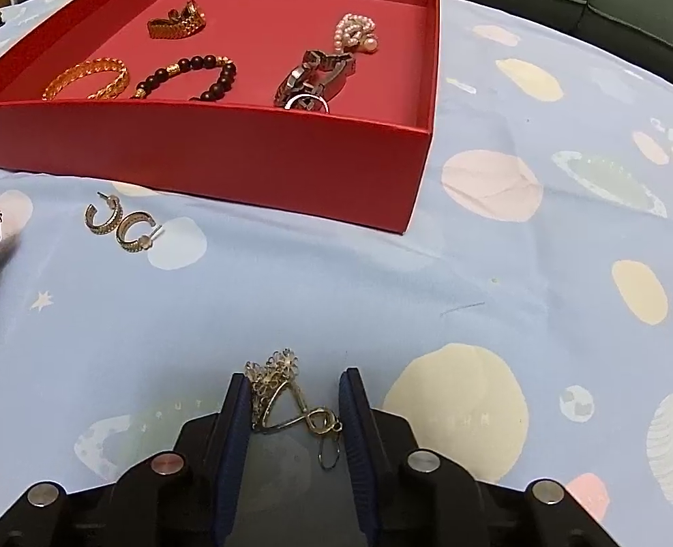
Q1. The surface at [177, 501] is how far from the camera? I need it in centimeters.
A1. approx. 6.9 cm

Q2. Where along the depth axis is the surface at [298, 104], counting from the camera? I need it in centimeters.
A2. approx. 18.8 cm

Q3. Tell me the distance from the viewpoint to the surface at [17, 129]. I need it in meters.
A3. approx. 0.144 m

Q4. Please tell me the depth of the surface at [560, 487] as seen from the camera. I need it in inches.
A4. approx. 2.7 in

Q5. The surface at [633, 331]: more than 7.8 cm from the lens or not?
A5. yep

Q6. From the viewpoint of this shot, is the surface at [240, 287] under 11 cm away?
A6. nope

